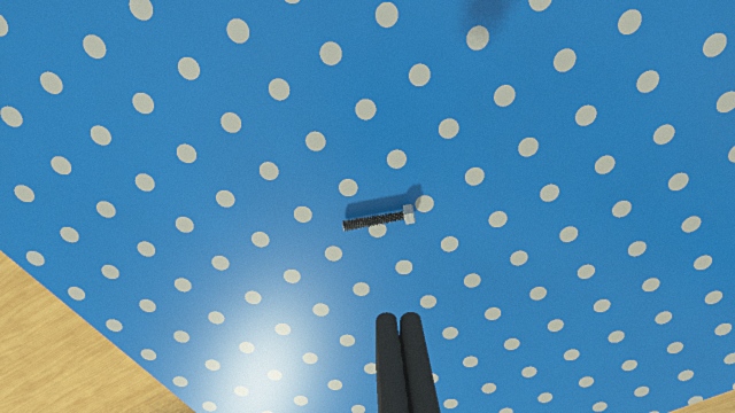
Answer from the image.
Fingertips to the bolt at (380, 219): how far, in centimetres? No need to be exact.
6 cm
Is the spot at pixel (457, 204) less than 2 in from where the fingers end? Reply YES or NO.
NO
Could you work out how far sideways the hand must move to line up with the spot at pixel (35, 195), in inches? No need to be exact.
6 in to the left
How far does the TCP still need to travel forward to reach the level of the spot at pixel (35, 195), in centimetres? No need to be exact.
7 cm
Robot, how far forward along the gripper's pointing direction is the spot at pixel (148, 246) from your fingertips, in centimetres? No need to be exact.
7 cm
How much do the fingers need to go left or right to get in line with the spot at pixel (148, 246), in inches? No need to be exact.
4 in to the left
